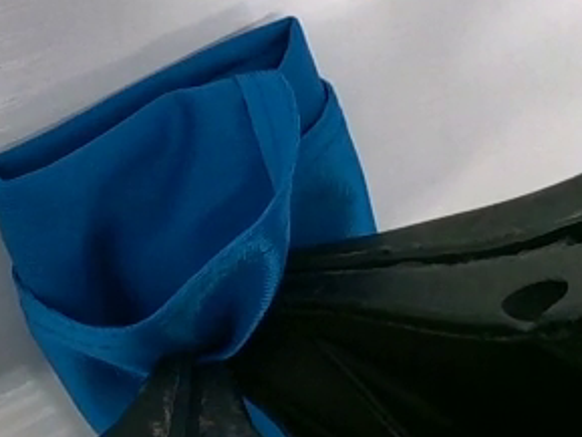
depth of pixel (174, 158)
The depth is 152 mm.
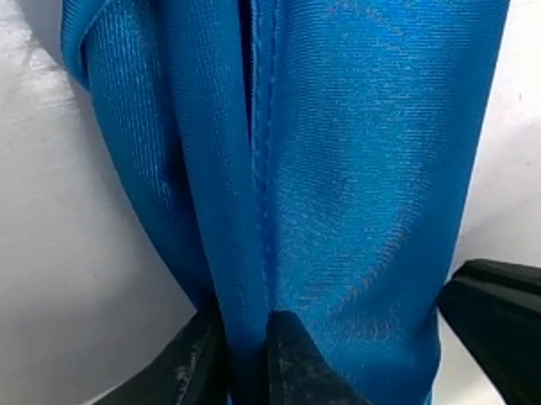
depth of pixel (381, 95)
The depth is 140 mm.
